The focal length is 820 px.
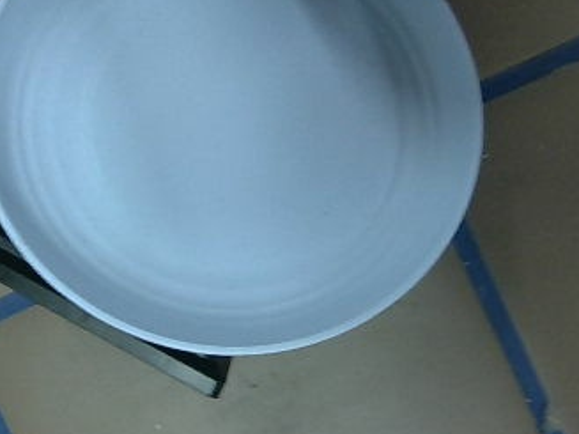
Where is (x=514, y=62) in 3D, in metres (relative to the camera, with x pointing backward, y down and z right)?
(-0.372, -0.069, 0.100)

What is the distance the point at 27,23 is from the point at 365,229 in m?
0.163

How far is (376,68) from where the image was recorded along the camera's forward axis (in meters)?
0.351

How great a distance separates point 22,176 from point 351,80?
0.474 feet

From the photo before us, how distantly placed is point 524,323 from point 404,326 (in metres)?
0.054

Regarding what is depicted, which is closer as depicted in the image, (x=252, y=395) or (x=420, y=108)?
(x=420, y=108)

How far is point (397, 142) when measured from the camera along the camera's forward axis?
13.90 inches

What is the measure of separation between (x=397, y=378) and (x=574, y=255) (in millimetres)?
97

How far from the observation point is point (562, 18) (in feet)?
1.216

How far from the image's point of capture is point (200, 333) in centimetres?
32.4

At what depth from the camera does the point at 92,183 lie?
347 millimetres

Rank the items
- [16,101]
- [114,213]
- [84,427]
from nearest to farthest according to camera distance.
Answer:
1. [16,101]
2. [114,213]
3. [84,427]

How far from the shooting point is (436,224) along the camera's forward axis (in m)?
0.332

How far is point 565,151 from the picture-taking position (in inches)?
14.78

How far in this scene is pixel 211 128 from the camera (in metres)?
0.355

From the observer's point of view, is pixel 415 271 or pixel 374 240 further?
pixel 374 240

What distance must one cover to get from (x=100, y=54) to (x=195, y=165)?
0.206ft

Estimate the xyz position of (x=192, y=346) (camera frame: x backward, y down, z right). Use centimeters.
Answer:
(-31.7, 5.0, -3.8)

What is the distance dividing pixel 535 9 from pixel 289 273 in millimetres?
160

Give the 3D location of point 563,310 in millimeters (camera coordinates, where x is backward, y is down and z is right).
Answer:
(-381, 42, 124)

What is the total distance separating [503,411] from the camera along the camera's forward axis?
384 millimetres

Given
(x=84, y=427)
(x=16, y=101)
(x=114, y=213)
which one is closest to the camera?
(x=16, y=101)

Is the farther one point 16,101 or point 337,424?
point 337,424
